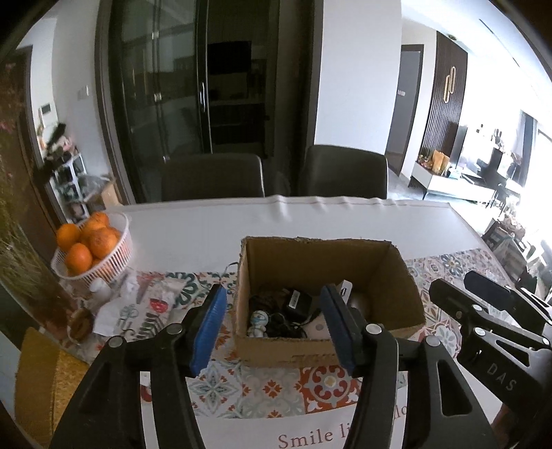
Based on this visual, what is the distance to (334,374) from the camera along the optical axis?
0.278 meters

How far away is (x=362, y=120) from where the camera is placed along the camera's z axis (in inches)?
48.73

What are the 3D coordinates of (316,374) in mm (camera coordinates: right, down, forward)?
(68, 222, 281)

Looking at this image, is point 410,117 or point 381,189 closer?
point 381,189

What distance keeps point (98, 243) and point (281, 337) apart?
0.409 meters

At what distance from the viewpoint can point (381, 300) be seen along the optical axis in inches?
12.49

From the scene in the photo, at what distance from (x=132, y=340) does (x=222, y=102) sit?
3074 mm

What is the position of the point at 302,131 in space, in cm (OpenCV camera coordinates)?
(20.5, -73.8, 138.3)

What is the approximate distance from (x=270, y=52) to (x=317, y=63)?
389 millimetres

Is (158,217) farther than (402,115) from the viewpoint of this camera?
No

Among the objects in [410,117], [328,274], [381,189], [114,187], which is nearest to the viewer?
[328,274]

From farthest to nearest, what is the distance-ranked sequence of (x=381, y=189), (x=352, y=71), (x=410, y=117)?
1. (x=410, y=117)
2. (x=352, y=71)
3. (x=381, y=189)

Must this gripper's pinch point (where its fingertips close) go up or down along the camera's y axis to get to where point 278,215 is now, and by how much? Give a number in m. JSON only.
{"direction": "up", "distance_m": 0.091}

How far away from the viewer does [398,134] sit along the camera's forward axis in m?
2.888

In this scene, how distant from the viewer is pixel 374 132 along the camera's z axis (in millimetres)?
1302

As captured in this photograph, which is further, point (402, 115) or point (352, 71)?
point (402, 115)

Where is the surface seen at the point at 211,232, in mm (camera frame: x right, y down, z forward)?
(-160, -6, 531)

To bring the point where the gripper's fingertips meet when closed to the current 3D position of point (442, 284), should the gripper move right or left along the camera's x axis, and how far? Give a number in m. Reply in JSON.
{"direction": "right", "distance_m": 0.118}

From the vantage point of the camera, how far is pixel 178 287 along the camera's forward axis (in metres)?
0.366

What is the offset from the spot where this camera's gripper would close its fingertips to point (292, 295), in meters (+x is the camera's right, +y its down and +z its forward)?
(0.031, 0.066, 0.212)

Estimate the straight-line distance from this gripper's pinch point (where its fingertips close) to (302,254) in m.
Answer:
0.188

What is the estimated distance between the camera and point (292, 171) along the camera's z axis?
169.8 centimetres

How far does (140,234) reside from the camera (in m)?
0.517

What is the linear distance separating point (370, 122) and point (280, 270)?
4.678 feet

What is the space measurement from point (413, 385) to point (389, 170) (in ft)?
11.274

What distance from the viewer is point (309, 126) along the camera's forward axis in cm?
126.3

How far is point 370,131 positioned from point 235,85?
6.822ft
